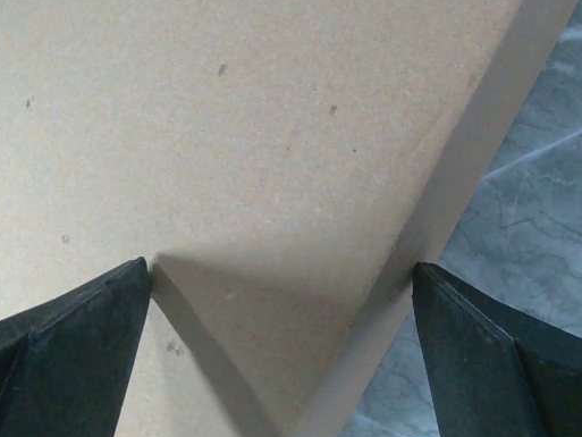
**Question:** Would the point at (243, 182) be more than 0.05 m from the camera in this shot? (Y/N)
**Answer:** Y.

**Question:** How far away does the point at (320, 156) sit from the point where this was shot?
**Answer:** Approx. 0.115 m.

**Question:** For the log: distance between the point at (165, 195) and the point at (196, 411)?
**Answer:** Approx. 0.065 m.

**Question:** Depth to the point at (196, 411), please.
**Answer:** Approx. 0.148 m.

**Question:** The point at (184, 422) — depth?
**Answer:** Approx. 0.152 m.

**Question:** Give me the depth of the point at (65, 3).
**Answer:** Approx. 0.155 m.

